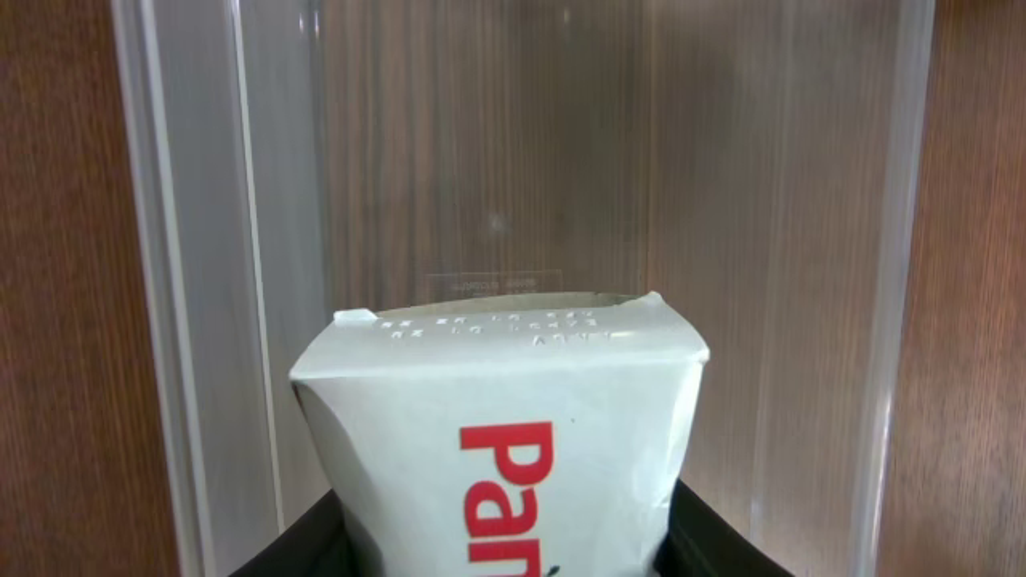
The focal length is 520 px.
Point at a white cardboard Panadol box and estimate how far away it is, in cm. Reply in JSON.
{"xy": [500, 407], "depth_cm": 6.5}
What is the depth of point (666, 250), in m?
0.198
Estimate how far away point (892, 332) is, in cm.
22.2
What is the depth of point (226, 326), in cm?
17.3
